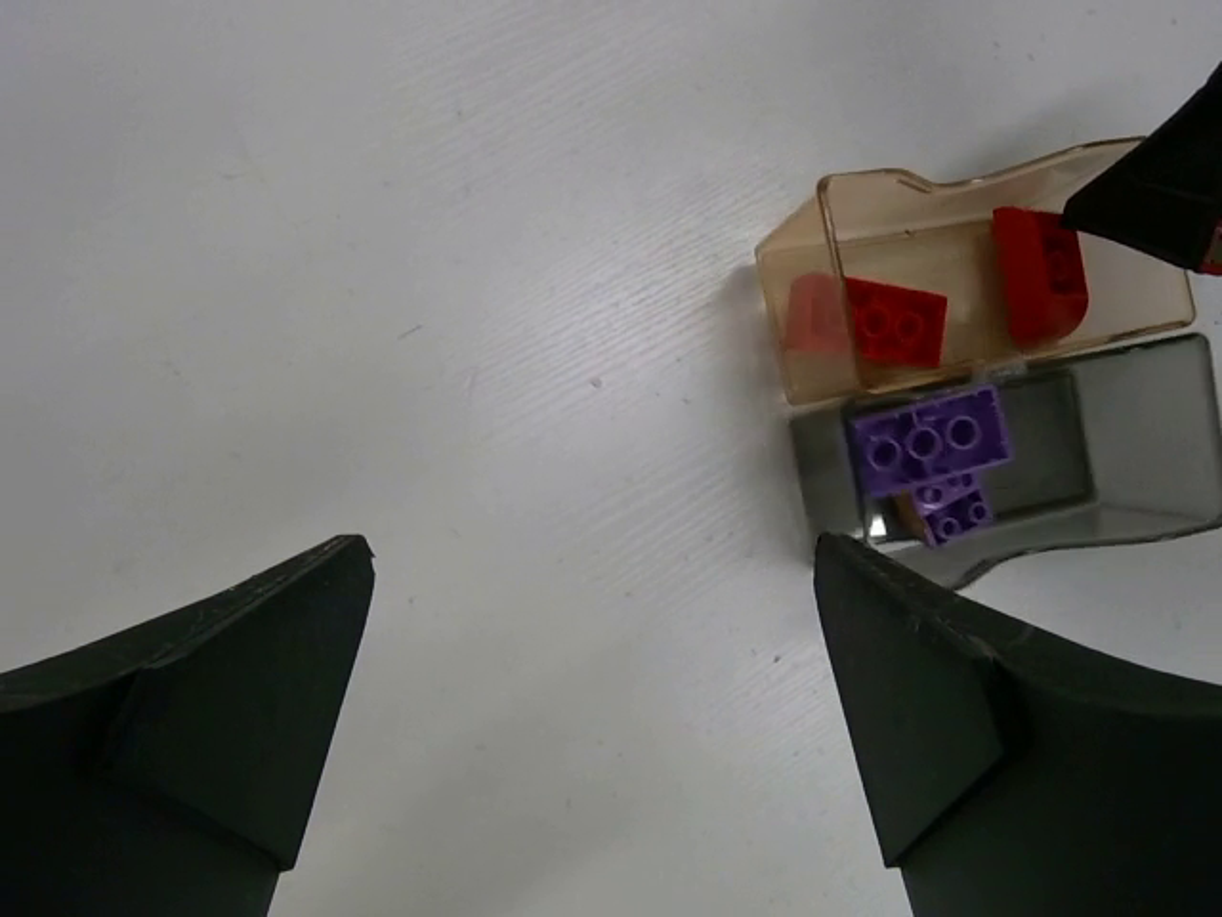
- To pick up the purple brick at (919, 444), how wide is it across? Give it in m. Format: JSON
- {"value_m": 0.03}
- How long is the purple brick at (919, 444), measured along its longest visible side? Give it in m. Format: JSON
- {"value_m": 0.06}
